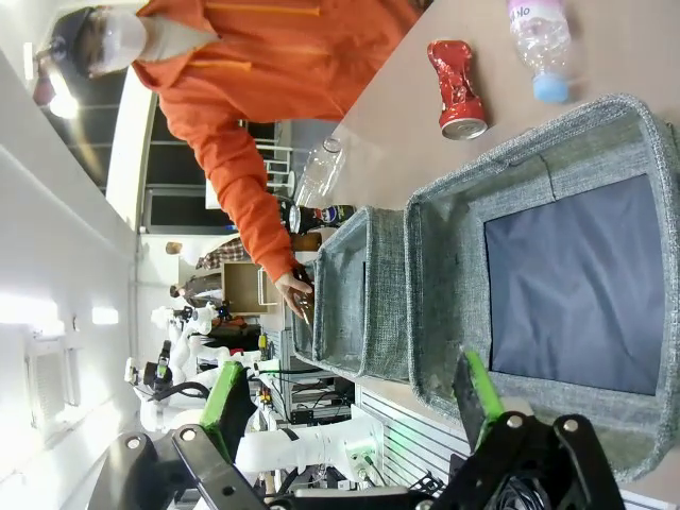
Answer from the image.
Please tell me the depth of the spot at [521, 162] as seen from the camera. 10.9 in
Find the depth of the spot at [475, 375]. 4.7 in
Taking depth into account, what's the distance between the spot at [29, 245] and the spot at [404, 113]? 109.8 in
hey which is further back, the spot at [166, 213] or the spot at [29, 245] The spot at [166, 213]
